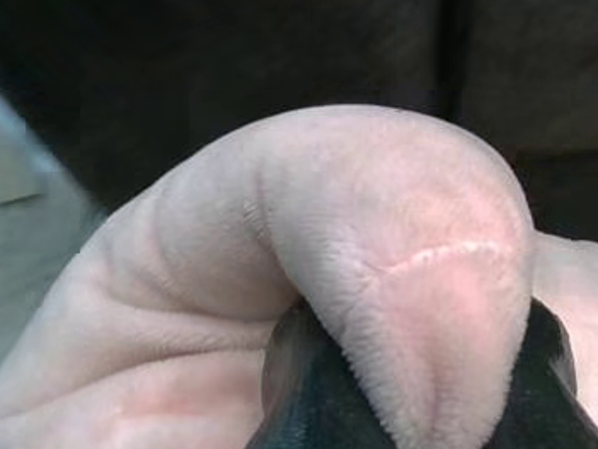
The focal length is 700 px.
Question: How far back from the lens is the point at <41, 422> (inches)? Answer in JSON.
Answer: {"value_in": 4.5}

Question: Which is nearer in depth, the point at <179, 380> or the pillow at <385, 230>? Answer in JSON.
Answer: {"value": "pillow at <385, 230>"}

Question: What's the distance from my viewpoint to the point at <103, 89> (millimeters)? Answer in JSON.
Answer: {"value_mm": 330}

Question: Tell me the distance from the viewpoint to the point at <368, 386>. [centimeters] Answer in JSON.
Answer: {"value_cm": 6.2}

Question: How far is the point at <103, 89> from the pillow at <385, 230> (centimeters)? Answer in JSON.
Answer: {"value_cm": 28.7}

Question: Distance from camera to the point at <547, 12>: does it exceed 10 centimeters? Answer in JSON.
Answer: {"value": true}

